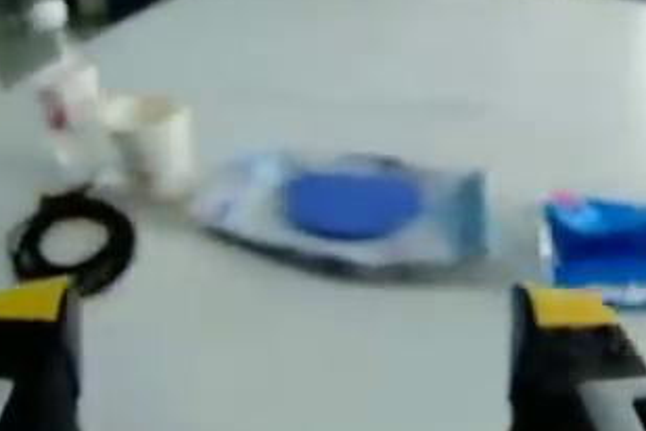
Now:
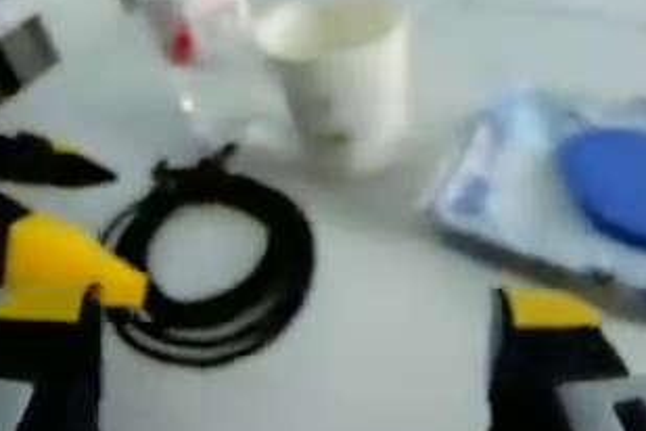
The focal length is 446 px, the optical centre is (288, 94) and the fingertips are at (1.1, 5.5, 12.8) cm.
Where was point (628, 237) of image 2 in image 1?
[317, 231]
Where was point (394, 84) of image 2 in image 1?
[180, 144]
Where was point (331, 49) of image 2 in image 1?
[144, 124]
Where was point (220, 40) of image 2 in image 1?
[84, 118]
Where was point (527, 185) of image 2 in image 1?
[260, 204]
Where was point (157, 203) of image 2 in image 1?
[43, 218]
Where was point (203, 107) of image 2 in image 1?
[72, 159]
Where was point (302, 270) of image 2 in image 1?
[126, 252]
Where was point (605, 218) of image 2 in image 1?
[301, 221]
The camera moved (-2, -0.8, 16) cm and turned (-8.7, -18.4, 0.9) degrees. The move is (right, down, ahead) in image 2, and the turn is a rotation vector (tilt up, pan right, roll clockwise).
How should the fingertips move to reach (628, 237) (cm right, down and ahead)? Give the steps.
Match in image 1: (317, 231)
Lens distortion: too large to triangulate
Depth ≈ 13.4 cm
Right of the camera ≈ 13.7 cm
Down from the camera ≈ 5.8 cm
Offset = (right, down, depth) - fingertips = (13.7, 5.8, 13.4) - (1.1, 5.5, 12.8) = (12.6, 0.3, 0.6) cm
Would closing now pinch that exact spot? no
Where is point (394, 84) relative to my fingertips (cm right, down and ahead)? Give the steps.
Match in image 1: (180, 144)
Lens distortion: too large to triangulate
Depth ≈ 19.4 cm
Right of the camera = (x - centre x) × depth / focal length = (394 - 288) × 19.4 / 446 = 4.6 cm
Down from the camera = (y - centre y) × depth / focal length = (84 - 94) × 19.4 / 446 = -0.4 cm
Offset = (right, down, depth) - fingertips = (4.6, -0.4, 19.4) - (1.1, 5.5, 12.8) = (3.5, -5.9, 6.6) cm
Would closing now pinch that exact spot? no
